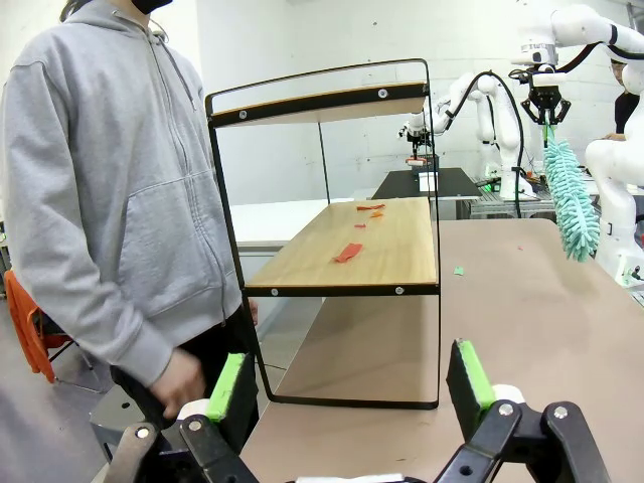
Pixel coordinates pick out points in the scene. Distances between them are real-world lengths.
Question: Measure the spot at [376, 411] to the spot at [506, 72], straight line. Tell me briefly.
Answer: Approximately 3569 mm.

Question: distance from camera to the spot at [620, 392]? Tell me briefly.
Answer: Depth: 312 mm.

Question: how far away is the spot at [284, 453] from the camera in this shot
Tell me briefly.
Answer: Depth: 344 mm.

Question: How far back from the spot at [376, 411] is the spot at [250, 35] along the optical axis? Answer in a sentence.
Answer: Depth difference is 1965 mm.

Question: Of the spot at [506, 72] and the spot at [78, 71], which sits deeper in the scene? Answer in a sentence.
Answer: The spot at [506, 72] is further away.

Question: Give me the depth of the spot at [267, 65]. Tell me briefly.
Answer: Approximately 2670 mm.

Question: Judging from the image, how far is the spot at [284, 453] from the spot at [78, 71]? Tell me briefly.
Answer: Roughly 540 mm.

